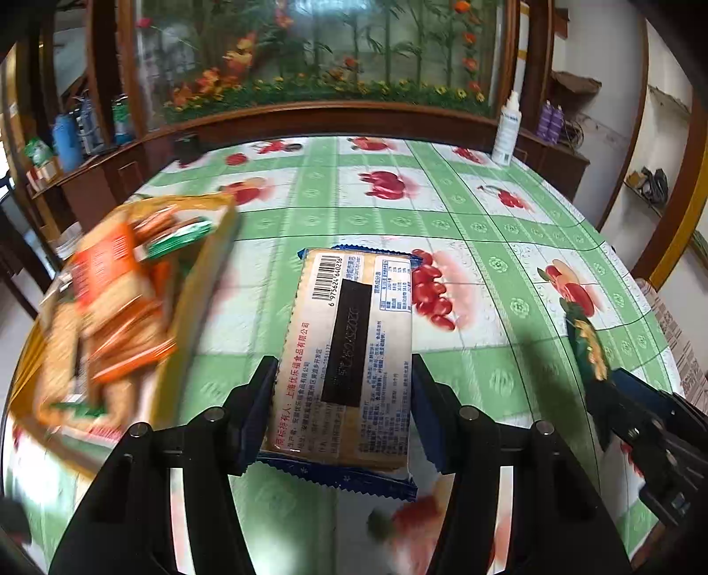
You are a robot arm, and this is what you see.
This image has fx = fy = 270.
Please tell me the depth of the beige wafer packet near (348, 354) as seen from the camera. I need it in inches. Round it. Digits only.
4
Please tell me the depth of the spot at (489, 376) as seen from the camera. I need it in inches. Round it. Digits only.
7
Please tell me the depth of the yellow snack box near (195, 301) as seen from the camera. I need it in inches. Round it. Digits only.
7
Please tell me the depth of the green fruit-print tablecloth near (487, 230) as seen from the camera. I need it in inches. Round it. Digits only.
12
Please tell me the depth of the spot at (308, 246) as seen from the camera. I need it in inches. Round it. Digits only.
11
